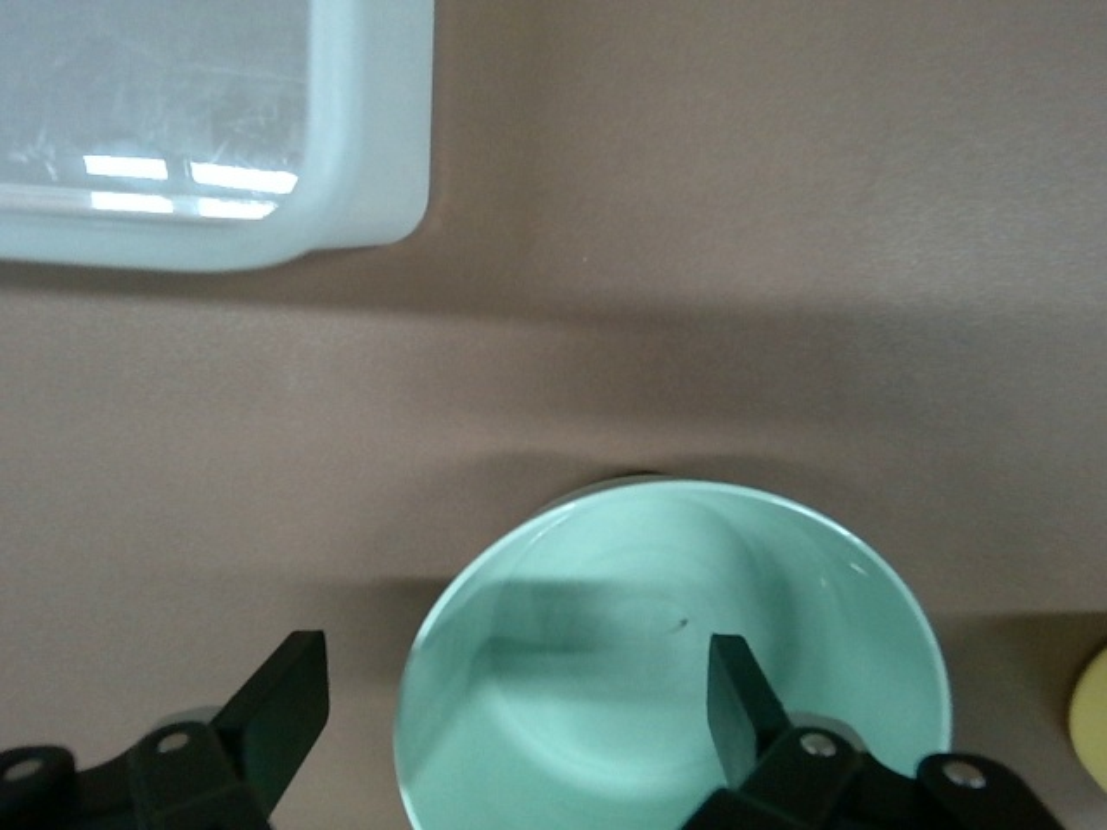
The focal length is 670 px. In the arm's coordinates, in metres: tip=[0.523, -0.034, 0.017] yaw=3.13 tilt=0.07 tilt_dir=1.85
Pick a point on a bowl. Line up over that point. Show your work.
Bowl: pixel (588, 676)
Spot straight below the gripper: (518, 651)
Gap right in the picture ≈ 0.018 m
Gap up in the picture ≈ -0.009 m
Picture right, in the arm's axes = (cos(yaw), sin(yaw)) = (cos(3.13), sin(3.13)) = (-1.000, 0.012)
Picture up, in the arm's axes = (-sin(yaw), cos(yaw)) = (-0.012, -1.000)
Move = gap right · picture right + gap up · picture up = 0.018 · (-1.000, 0.012) + (-0.009) · (-0.012, -1.000) = (-0.018, 0.009) m
Target = tip + move = (0.523, -0.034) + (-0.018, 0.009) = (0.505, -0.025) m
Length of the move = √((-0.018)² + 0.009²) = 0.02012 m
Already lined up (within 0.02 m)? 0.02012 ≥ 0.02, so no
